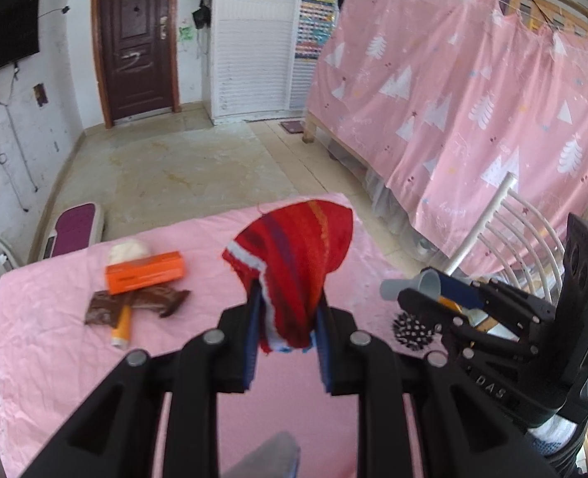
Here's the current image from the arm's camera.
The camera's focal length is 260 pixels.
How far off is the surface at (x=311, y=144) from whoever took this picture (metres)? Approximately 2.079 metres
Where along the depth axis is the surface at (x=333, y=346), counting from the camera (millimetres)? Approximately 76 millimetres
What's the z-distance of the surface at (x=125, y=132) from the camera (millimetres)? Approximately 2005 millimetres
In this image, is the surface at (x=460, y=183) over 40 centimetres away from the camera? Yes
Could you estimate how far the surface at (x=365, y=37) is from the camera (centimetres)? Approximately 122.5 centimetres
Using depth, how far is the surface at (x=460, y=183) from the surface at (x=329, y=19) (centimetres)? Approximately 207.7 centimetres
